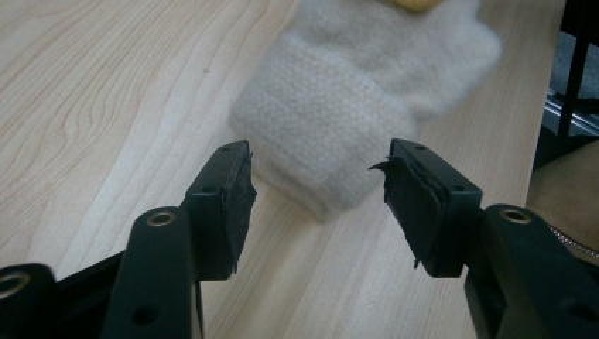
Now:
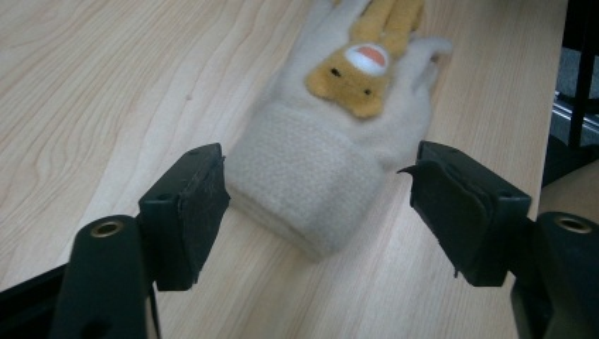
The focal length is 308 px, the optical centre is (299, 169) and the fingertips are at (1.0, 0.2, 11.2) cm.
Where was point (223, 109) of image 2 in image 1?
[239, 82]
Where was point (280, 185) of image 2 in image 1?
[290, 141]
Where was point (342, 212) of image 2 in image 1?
[359, 172]
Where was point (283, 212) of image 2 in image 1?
[292, 169]
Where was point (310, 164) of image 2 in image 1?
[325, 118]
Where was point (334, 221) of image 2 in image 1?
[348, 181]
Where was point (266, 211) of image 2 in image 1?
[273, 166]
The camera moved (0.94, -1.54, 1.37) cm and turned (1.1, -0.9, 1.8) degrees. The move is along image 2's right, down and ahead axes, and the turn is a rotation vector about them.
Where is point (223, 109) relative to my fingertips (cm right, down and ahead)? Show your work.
In image 1: (239, 82)
Lens distortion: small
Corrected for the turn = (239, 82) rotated by (-1.1, 0.9, -1.8) degrees = (242, 90)
Parallax in x = 242 - 223 = 19 px
Pixels from centre = 242 - 299 = -57 px
Depth = (focal length × move right - pixels from centre × move ahead) / parallax = (308 × 0.94 - (-57) × 1.37) / 19 = (289.52 - (-78.09)) / 19 = 367.61 / 19 = 19.3 cm
Right of the camera = (x - centre x) × depth / focal length = (223 - 299) × 19.3 / 308 = -4.8 cm
Down from the camera = (y - centre y) × depth / focal length = (109 - 169) × 19.3 / 308 = -3.8 cm
Offset = (right, down, depth) - fingertips = (-4.8, -3.8, 19.3) - (1.0, 0.2, 11.2) = (-5.8, -4.0, 8.1) cm
Would the fingertips close on that exact spot? no
